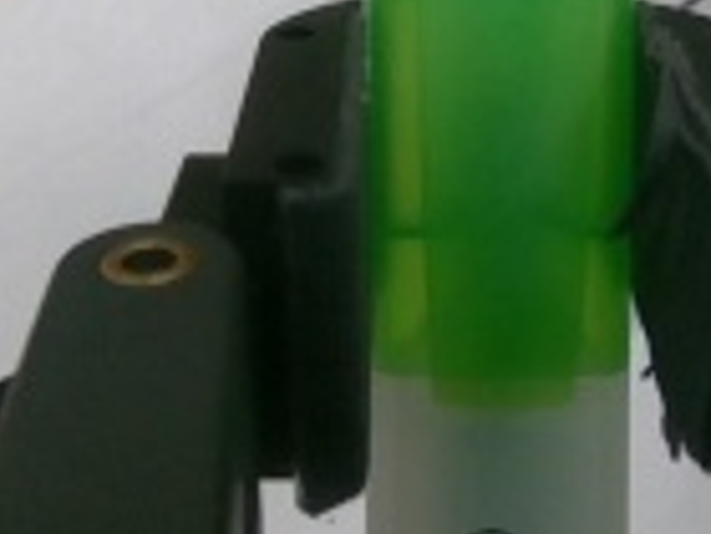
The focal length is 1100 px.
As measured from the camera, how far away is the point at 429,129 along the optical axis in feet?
0.332

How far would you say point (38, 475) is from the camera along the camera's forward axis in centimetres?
6.2

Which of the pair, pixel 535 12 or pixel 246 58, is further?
pixel 246 58

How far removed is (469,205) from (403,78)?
13 millimetres

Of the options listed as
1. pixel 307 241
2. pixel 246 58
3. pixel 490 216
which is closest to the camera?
pixel 307 241

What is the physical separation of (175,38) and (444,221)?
0.888ft

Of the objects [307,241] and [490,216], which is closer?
[307,241]

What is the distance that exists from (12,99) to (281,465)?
0.279m

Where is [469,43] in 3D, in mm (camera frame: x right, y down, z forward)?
(11, -21, 100)

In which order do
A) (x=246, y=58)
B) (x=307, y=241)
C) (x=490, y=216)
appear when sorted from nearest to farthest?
1. (x=307, y=241)
2. (x=490, y=216)
3. (x=246, y=58)

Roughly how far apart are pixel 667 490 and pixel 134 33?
0.707 ft

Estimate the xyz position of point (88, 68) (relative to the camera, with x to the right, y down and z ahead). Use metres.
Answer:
(-0.083, -0.063, 0.348)

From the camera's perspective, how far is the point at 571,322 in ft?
0.338

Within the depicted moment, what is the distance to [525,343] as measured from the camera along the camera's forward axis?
103 mm

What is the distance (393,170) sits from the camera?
10.2 centimetres

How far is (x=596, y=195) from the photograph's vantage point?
0.102 meters

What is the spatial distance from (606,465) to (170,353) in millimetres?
53

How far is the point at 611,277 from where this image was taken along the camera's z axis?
10.3 centimetres

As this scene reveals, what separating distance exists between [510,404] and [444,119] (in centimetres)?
2.8

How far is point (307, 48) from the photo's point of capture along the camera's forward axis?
10.3cm

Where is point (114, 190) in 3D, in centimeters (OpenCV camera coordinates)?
(-6.9, -2.3, 32.3)

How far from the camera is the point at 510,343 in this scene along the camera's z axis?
0.339ft
